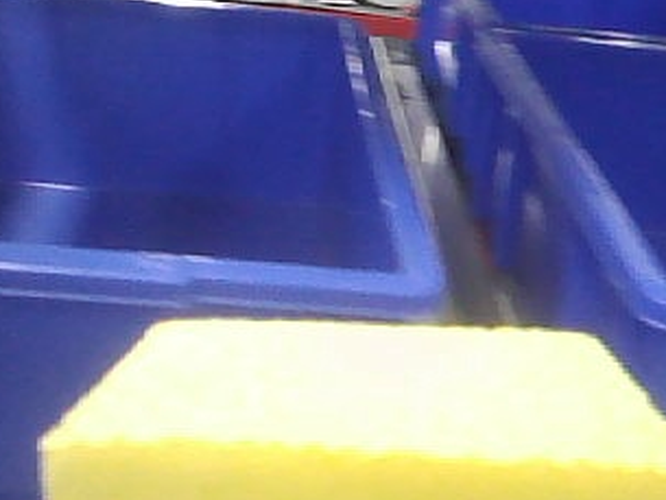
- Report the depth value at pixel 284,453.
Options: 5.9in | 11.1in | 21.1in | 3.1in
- 3.1in
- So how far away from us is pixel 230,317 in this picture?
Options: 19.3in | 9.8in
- 19.3in
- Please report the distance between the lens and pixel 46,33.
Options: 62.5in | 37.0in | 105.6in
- 37.0in
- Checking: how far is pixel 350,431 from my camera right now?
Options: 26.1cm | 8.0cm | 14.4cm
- 8.0cm
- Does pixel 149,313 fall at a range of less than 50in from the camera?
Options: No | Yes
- Yes
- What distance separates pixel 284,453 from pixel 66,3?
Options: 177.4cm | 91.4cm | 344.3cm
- 91.4cm
